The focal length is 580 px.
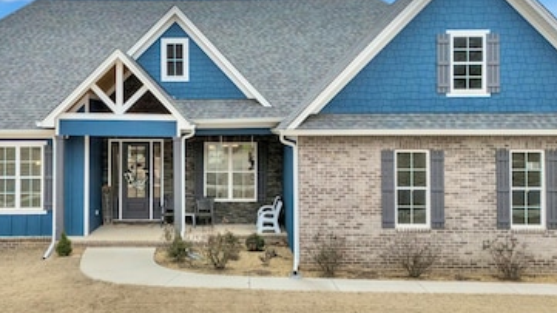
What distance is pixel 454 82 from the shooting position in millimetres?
13825

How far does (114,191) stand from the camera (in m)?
17.6

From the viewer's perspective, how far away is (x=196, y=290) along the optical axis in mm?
11055

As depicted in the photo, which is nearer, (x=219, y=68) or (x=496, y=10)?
(x=496, y=10)

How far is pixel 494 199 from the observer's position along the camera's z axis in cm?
1351

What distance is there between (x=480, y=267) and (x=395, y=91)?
14.2 feet

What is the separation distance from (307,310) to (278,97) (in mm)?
8506

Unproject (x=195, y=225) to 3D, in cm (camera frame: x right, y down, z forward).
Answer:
(-245, 202, 1695)

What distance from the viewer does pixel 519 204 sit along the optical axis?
44.9ft

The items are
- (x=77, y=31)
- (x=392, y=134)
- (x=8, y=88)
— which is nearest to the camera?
(x=392, y=134)

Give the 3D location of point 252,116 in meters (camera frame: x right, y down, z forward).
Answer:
(-0.75, -1.13, 16.30)

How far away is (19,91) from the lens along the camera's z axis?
663 inches

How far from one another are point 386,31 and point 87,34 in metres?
11.5

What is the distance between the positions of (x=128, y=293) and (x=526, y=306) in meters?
7.22

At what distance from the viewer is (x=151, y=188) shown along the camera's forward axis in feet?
58.4

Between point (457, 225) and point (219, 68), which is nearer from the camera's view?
point (457, 225)

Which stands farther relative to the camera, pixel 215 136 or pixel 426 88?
pixel 215 136

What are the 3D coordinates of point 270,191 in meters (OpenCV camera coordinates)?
(-0.26, 1.06, 17.78)

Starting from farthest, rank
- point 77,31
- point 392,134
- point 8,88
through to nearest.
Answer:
point 77,31 → point 8,88 → point 392,134

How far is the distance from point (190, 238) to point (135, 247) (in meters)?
1.45

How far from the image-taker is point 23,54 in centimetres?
1865

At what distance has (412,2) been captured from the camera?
13278 millimetres

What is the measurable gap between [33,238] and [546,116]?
13025 millimetres
